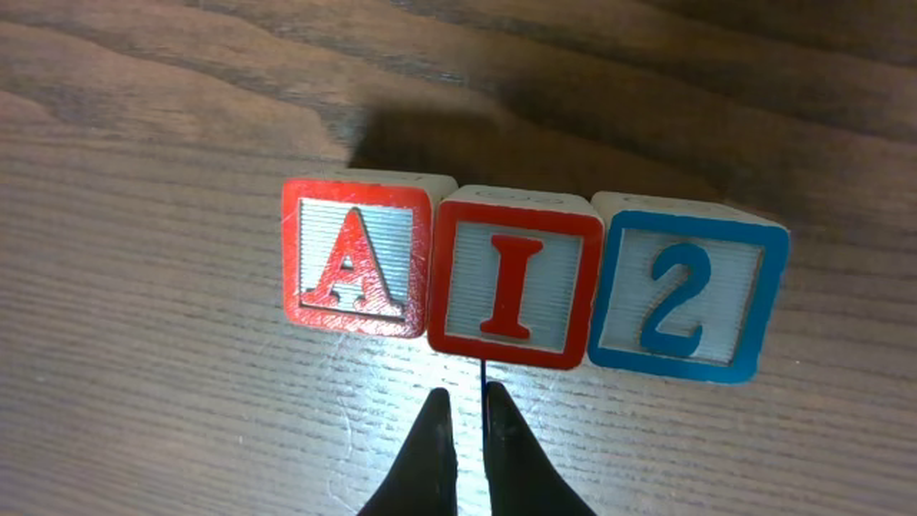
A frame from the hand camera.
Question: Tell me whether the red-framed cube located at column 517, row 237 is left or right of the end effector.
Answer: For the red-framed cube located at column 517, row 237, it's right.

